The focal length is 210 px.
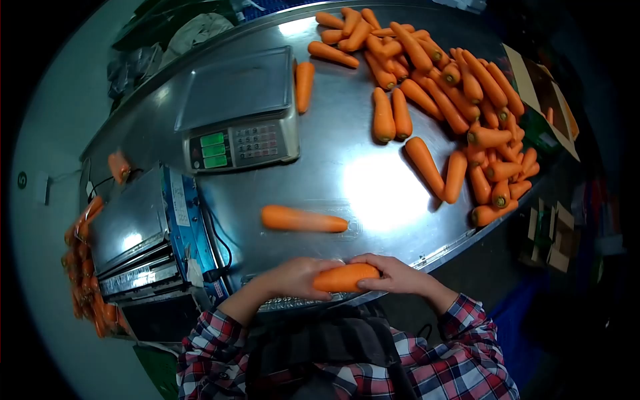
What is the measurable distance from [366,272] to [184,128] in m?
0.54

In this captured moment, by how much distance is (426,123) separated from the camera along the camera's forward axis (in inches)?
21.65

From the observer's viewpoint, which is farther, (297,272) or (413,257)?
(413,257)

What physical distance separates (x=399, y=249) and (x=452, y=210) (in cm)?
19.3

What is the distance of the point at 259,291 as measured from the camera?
0.29 m

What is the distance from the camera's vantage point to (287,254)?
1.614 ft

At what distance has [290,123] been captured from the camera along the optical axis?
1.514 ft

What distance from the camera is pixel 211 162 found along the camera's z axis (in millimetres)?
484

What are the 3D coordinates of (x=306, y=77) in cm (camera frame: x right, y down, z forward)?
(-4.8, -34.8, 50.3)

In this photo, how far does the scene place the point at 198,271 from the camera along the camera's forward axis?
1.193 feet

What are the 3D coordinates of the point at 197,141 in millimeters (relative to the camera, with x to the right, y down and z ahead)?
(-342, -159, 460)

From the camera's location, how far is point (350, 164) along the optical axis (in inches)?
19.97

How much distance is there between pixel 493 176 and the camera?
42.2 cm

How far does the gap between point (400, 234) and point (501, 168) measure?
0.37m

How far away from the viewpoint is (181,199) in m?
0.40

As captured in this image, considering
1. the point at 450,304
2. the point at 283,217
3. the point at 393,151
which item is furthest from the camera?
the point at 393,151

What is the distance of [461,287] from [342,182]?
1.18 metres

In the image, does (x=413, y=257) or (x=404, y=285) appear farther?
(x=413, y=257)

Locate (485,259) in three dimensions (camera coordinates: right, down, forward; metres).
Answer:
(1.185, 0.432, 1.114)

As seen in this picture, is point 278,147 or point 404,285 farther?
point 278,147

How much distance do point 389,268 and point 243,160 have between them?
415 millimetres

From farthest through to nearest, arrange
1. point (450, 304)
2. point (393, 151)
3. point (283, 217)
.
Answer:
point (393, 151), point (283, 217), point (450, 304)

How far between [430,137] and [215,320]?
678 mm
